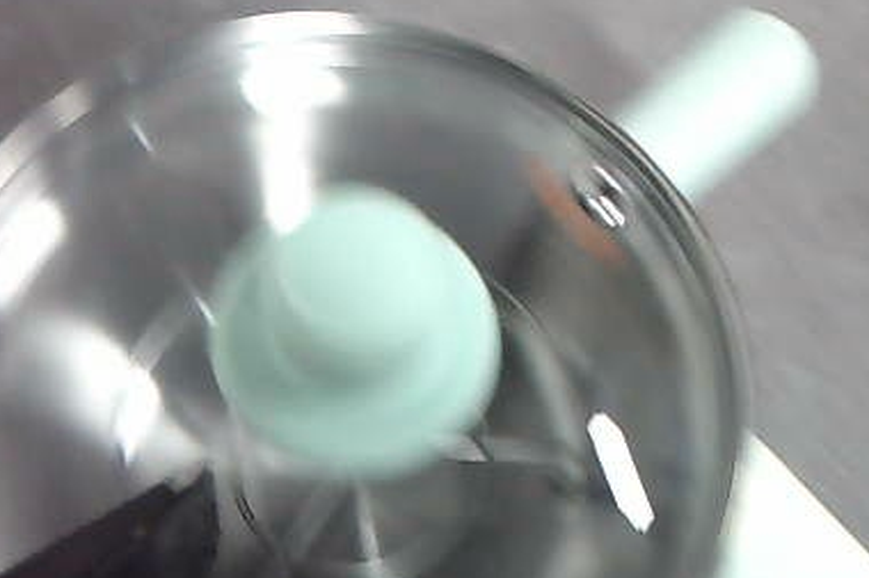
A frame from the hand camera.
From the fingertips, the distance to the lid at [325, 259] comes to 0.07 meters.
